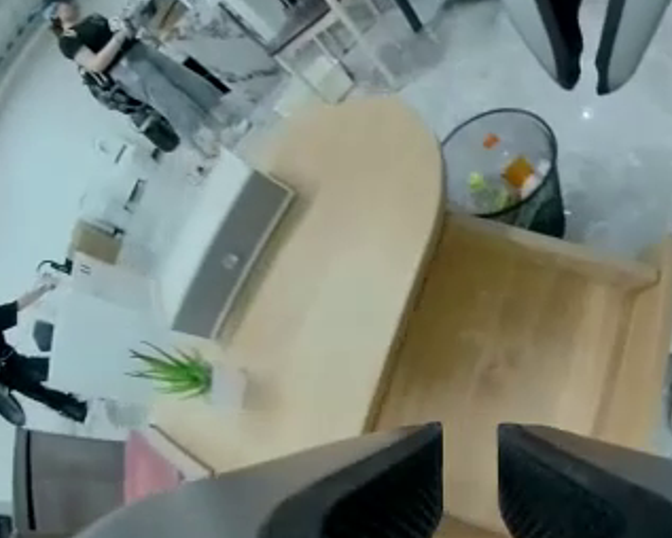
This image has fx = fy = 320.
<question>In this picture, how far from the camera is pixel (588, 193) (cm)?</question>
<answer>Close to 55 cm.</answer>
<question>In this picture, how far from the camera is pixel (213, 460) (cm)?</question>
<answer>Close to 41 cm.</answer>
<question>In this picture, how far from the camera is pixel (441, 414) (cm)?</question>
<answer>Close to 33 cm.</answer>
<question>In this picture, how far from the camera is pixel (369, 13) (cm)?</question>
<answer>Close to 175 cm.</answer>
